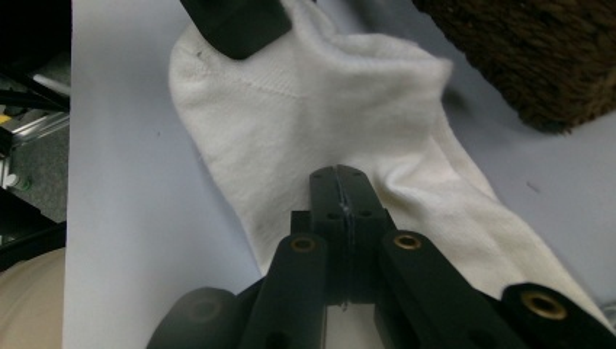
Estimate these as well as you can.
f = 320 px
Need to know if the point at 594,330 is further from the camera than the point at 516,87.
Nope
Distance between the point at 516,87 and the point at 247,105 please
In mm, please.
I get 96 millimeters.
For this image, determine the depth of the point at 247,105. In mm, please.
88 millimeters.
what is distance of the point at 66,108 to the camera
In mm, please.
1184 millimeters, roughly.
